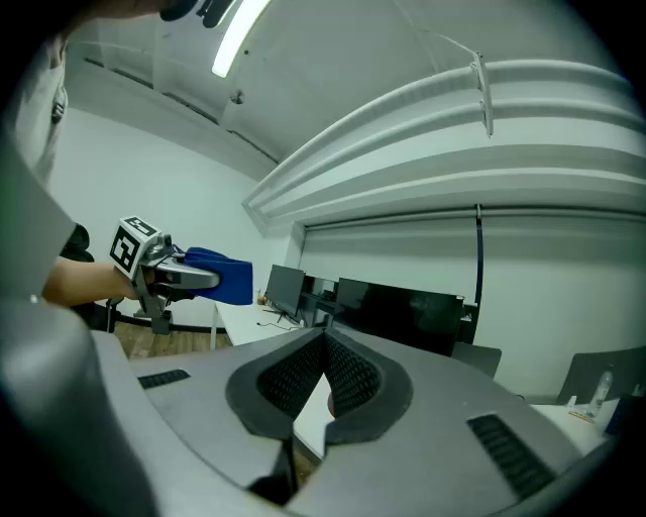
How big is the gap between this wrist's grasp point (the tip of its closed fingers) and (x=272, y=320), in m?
1.33

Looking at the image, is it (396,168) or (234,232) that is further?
(234,232)

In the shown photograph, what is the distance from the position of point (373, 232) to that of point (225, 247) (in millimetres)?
2008

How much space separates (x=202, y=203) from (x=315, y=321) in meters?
2.17

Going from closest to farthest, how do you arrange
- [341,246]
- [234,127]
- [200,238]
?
[341,246], [200,238], [234,127]

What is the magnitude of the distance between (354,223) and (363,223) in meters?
0.10

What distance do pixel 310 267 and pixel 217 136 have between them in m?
2.65

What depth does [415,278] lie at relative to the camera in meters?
0.99

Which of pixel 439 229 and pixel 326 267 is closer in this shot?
pixel 439 229

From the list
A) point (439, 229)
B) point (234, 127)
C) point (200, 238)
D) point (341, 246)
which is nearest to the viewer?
point (439, 229)

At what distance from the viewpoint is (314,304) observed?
3.970 feet

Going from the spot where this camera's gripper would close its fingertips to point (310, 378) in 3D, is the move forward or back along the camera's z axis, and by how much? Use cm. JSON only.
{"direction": "back", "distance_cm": 2.1}

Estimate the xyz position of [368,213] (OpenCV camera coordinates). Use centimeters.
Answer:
(40.2, -37.3, 130.1)

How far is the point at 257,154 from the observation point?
2333 millimetres

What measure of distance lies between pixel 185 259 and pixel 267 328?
1.02m

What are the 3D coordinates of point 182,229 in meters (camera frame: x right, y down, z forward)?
(-1.871, -0.341, 1.576)

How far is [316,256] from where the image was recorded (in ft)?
5.91

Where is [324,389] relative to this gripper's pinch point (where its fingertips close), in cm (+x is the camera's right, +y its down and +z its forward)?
(1.1, 56.5, 46.5)

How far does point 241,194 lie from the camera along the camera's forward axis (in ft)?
7.18

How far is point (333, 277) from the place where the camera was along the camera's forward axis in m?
1.54

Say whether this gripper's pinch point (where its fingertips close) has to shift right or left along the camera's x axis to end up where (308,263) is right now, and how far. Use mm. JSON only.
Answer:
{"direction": "left", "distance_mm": 183}

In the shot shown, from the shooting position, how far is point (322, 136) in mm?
834

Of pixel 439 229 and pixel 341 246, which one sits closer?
pixel 439 229

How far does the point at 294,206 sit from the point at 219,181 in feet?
4.24

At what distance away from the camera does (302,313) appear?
1.29 m

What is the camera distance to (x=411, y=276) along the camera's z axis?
1.01 meters

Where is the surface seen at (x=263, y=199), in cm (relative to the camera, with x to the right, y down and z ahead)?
(-82.6, -77.6, 196.3)
